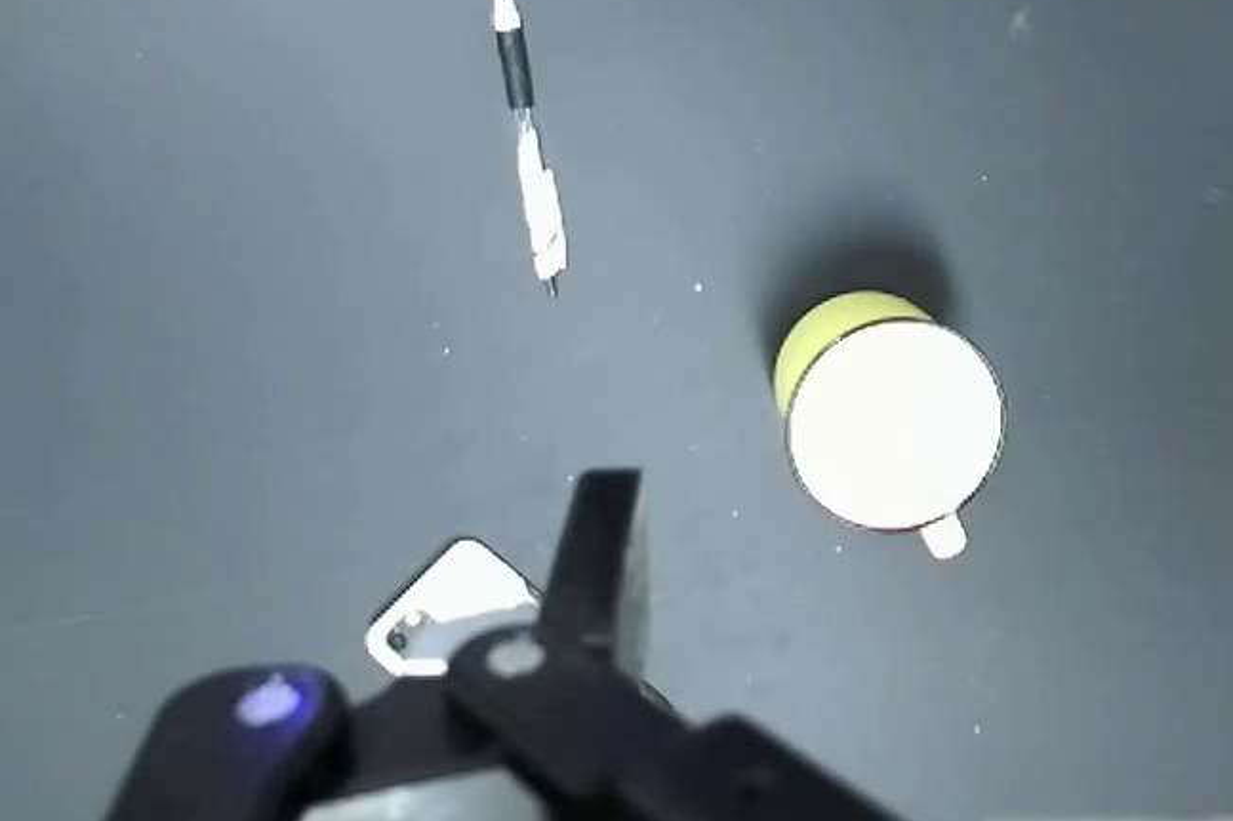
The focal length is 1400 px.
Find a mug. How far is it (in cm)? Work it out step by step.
Location: (892, 423)
Edge pixels: (844, 519), (924, 311)
Span in the image = sqrt((924 - 844)**2 + (519 - 311)**2) = 223 px
Physical span ~ 9.6 cm
Distance from the camera = focal length * physical span / span in the image = 1400 * 9.6 / 223 = 60.3 cm
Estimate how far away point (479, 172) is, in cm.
63.2
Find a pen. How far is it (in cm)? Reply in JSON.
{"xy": [528, 145], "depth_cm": 63.0}
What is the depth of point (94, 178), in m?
0.61
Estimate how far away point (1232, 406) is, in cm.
70.8
